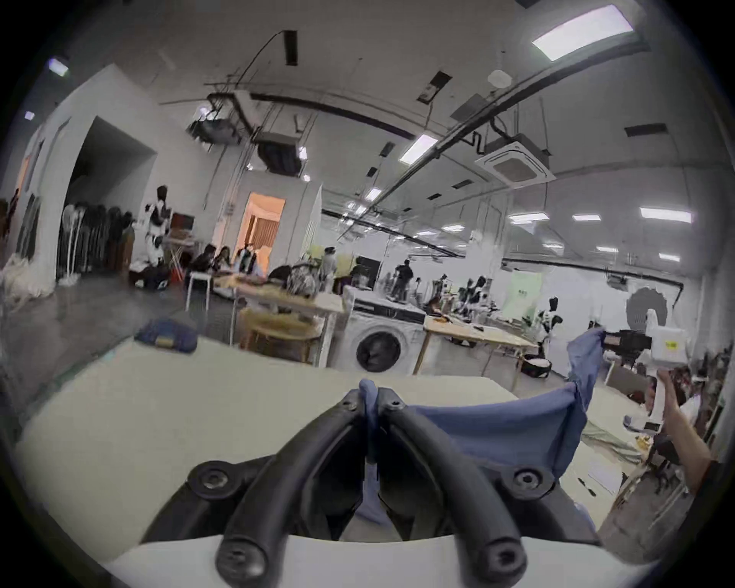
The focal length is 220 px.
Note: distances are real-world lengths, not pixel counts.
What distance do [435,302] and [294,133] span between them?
306.49 inches

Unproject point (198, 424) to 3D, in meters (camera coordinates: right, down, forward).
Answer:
(-0.452, 0.346, 0.395)

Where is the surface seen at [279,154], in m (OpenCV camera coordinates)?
(-2.135, -3.405, 4.287)

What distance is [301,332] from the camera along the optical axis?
1.725 metres

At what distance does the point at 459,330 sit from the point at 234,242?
6099mm

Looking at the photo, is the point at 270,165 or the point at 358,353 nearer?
the point at 358,353

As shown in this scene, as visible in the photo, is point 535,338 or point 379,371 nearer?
point 379,371

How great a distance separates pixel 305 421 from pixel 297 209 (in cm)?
614.0

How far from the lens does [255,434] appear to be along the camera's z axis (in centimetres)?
46.8

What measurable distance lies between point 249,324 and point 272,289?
341 mm

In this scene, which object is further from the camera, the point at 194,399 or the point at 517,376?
the point at 517,376

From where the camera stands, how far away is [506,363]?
12.669ft

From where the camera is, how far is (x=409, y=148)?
341.0cm

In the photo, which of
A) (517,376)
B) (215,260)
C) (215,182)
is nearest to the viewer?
(517,376)

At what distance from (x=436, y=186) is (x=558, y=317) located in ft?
23.291

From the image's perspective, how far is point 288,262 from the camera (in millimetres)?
5903

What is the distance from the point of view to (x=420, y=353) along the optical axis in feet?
5.807

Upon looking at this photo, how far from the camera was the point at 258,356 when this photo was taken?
0.890 metres

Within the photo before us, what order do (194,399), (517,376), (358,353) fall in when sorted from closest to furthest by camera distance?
1. (194,399)
2. (358,353)
3. (517,376)

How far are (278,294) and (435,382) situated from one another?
1.179 meters

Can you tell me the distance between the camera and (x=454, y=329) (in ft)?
6.157

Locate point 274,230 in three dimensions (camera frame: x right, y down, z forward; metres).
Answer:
(-2.704, -1.861, 5.784)

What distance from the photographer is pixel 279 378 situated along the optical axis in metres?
0.786
